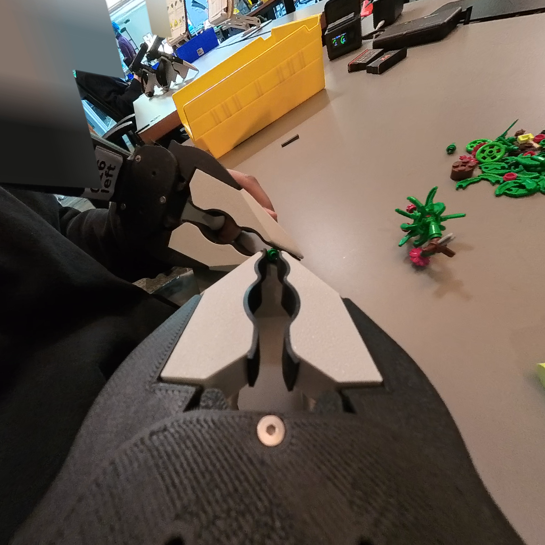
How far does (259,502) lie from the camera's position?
1.59 inches

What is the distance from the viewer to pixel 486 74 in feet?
0.915

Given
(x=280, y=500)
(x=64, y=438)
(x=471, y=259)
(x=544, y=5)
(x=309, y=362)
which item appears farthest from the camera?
(x=544, y=5)

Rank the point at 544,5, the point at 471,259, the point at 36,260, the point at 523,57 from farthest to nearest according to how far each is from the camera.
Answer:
the point at 544,5
the point at 523,57
the point at 36,260
the point at 471,259

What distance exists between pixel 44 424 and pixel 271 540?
16.2cm

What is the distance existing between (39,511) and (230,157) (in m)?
0.485

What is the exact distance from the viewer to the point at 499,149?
199 millimetres

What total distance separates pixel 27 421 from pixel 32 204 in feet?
0.784

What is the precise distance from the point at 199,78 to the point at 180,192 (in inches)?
20.72

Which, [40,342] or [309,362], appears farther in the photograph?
[40,342]

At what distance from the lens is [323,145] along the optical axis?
0.334 meters

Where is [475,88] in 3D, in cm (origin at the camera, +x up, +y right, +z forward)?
(22.0, 24.2, 27.2)

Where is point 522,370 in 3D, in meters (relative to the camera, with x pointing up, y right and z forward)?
(-0.051, 0.130, 0.119)

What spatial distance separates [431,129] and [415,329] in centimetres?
24.4

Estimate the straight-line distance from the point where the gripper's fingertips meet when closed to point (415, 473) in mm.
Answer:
124

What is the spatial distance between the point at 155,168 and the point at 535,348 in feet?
0.875

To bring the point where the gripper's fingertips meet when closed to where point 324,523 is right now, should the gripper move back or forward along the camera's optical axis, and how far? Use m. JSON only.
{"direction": "back", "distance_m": 0.114}

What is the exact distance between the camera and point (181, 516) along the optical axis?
0.039 meters

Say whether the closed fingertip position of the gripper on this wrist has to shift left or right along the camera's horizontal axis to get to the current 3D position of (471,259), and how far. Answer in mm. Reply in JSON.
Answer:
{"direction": "right", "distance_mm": 140}

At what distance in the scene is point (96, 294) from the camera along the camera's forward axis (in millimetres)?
244

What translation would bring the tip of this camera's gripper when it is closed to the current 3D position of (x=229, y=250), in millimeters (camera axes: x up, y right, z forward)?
(1, -31, 11)

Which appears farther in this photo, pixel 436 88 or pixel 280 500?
pixel 436 88

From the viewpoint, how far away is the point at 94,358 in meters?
0.173

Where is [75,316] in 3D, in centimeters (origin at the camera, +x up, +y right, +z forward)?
(-4.1, -18.6, 21.5)

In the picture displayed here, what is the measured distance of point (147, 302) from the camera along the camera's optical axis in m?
0.280

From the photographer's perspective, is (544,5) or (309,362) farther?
(544,5)

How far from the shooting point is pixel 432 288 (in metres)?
0.160
